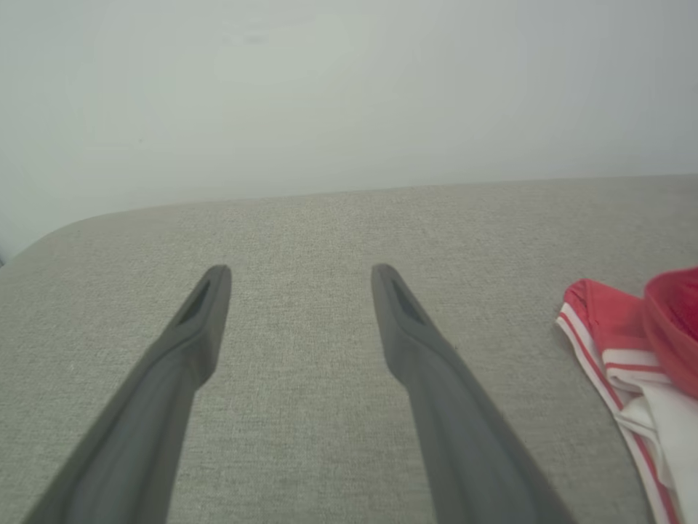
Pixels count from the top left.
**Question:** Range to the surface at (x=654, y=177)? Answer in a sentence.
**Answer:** In this image, the depth of the surface at (x=654, y=177) is roughly 416 mm.

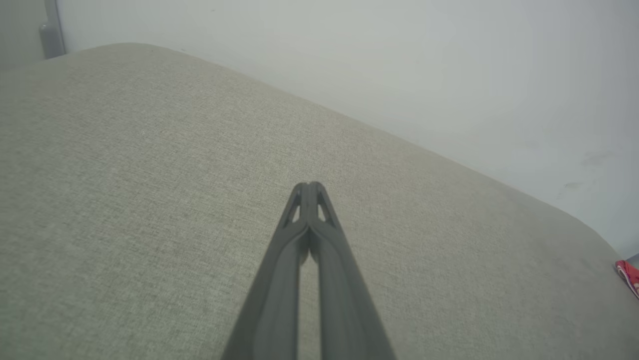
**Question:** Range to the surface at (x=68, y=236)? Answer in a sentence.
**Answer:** In this image, the depth of the surface at (x=68, y=236) is roughly 152 mm.

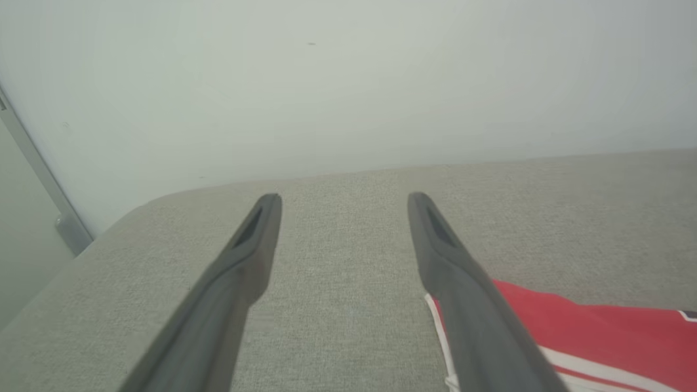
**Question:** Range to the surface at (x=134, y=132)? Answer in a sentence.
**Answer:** In this image, the depth of the surface at (x=134, y=132) is roughly 623 mm.

